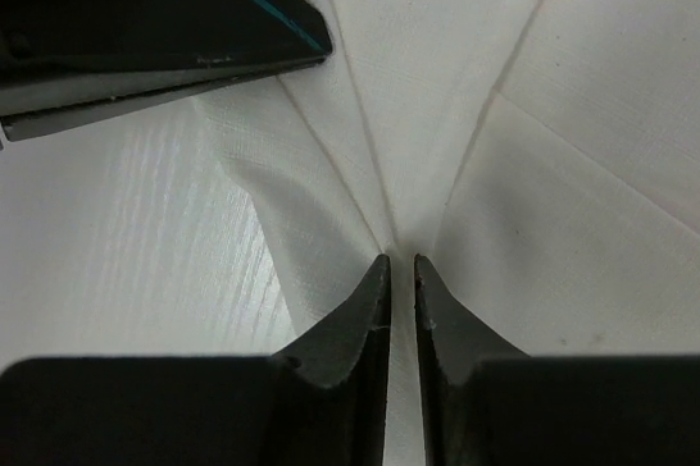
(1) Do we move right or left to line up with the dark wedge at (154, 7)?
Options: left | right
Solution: left
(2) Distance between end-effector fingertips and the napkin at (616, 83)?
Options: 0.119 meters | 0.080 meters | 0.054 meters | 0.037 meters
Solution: 0.080 meters
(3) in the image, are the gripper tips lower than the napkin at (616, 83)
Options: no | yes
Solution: yes
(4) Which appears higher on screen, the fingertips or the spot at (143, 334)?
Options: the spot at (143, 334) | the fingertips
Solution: the fingertips
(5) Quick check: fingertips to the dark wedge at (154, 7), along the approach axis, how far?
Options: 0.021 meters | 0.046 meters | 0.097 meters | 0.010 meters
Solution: 0.021 meters
